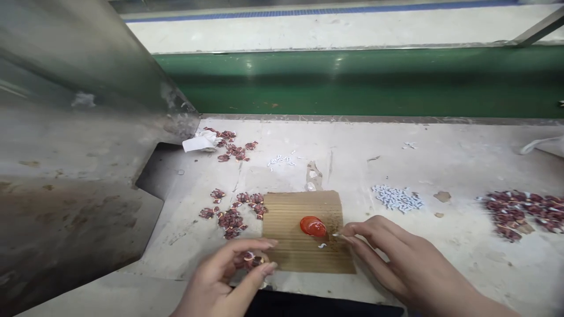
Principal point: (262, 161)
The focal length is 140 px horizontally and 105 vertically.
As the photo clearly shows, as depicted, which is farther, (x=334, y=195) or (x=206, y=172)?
(x=206, y=172)

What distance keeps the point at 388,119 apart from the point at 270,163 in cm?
32.3

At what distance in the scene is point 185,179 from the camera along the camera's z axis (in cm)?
29.5

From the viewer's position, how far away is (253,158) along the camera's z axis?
0.31 m

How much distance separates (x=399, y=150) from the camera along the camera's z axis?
0.30 m

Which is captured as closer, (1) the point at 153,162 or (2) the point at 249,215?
(2) the point at 249,215

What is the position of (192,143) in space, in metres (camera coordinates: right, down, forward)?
(-0.135, -0.045, 0.270)

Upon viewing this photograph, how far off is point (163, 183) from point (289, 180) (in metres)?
0.27

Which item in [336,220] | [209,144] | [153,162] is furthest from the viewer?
[153,162]

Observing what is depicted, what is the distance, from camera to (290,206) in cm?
25.5

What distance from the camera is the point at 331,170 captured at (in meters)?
0.28

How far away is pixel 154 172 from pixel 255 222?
258 millimetres

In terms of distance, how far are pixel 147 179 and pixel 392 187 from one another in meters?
0.50

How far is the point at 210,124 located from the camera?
0.35 m

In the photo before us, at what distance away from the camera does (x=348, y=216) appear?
0.24 m

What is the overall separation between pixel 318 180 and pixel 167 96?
34.9 centimetres

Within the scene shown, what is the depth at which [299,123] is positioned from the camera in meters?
0.34

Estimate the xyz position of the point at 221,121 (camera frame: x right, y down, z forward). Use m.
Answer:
(-0.104, -0.132, 0.357)

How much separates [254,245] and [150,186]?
270 mm

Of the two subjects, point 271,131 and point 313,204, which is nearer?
point 313,204

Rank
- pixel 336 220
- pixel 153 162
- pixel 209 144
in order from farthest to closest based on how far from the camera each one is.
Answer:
pixel 153 162 → pixel 209 144 → pixel 336 220

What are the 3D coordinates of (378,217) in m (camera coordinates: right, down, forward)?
(0.139, 0.091, 0.167)

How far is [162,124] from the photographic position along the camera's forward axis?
246mm
